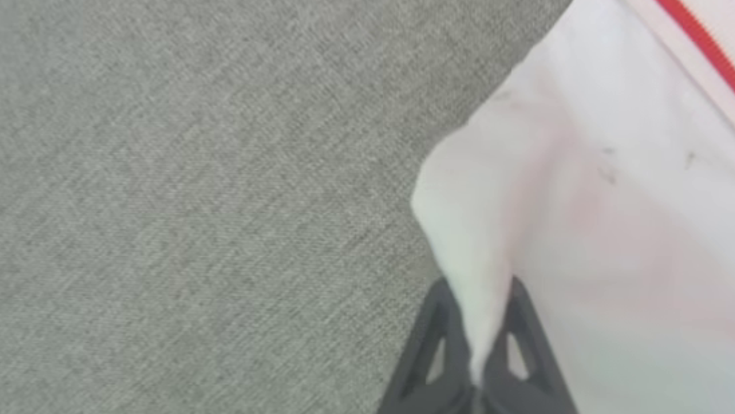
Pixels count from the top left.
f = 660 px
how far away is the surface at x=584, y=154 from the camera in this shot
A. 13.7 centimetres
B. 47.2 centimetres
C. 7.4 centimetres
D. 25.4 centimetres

A

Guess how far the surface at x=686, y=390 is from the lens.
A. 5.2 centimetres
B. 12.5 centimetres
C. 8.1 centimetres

B

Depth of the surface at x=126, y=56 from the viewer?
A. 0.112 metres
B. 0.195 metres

B

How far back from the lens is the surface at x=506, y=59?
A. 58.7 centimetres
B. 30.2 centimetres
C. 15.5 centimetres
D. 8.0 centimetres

C

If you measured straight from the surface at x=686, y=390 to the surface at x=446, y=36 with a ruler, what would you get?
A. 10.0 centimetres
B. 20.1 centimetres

A

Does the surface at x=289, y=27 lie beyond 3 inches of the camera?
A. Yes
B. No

A

